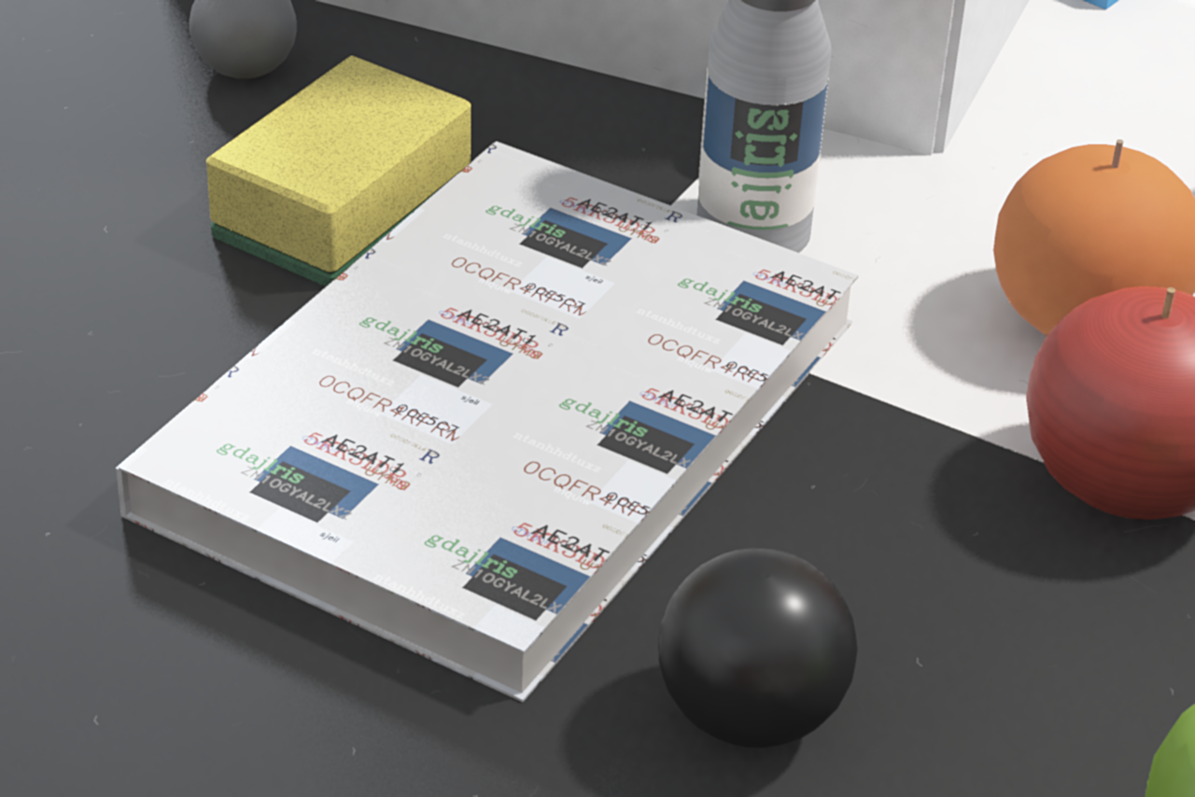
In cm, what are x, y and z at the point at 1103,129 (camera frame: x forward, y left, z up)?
(100.8, -19.7, 10.5)

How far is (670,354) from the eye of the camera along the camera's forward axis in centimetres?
85.5

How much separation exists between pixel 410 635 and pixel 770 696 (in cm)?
12.0

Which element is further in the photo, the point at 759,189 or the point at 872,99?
the point at 872,99

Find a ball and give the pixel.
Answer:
(757, 648)

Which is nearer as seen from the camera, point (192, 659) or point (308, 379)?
point (192, 659)

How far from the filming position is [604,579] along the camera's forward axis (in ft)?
2.578

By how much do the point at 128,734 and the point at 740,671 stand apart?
17.8 cm

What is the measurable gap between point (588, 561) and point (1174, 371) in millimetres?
187

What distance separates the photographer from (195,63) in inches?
40.19

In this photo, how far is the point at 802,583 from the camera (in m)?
0.723

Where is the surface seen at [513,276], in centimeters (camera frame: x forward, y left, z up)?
(88.4, 2.9, 4.2)

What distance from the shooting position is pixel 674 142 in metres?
0.990

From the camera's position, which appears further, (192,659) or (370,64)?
(370,64)

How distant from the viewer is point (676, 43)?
1.005 m

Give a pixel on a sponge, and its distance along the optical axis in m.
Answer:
[336,168], 0.907 m

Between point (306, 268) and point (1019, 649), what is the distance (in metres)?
0.289

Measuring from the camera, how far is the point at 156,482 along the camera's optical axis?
0.795 metres

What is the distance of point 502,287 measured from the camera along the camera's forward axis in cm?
87.9
